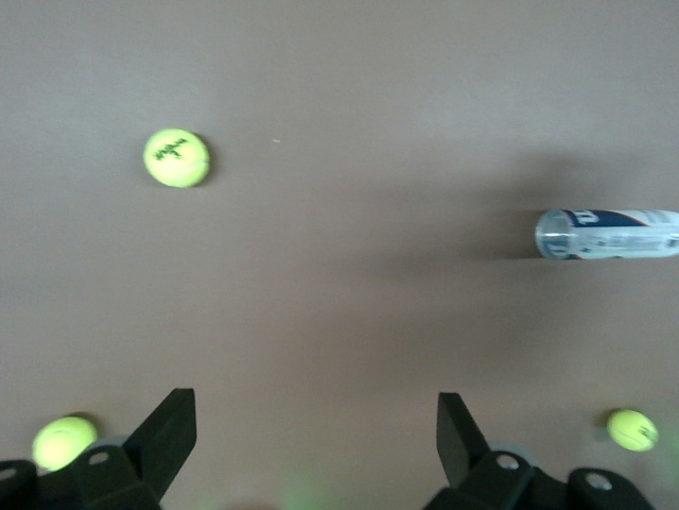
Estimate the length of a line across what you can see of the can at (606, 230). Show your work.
Real size: about 6.4 cm
Edges: (606, 210), (606, 258)
Apparent size = 258 - 210 = 48 px
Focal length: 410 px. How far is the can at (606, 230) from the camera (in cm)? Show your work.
Depth = focal length * real size / apparent size = 410 * 6.4 / 48 = 54.7 cm
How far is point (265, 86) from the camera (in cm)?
52.0
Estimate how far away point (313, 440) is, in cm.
66.3
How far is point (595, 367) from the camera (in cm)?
72.8
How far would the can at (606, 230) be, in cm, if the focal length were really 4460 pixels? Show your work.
Depth = focal length * real size / apparent size = 4460 * 6.4 / 48 = 594.7 cm
